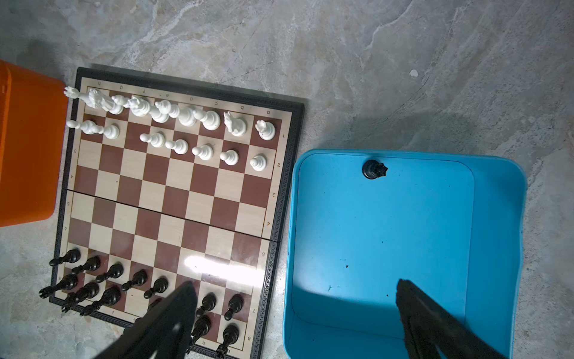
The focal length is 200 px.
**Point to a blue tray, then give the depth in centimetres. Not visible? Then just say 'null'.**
x=497, y=217, 17.7 cm

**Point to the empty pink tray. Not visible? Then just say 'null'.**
null

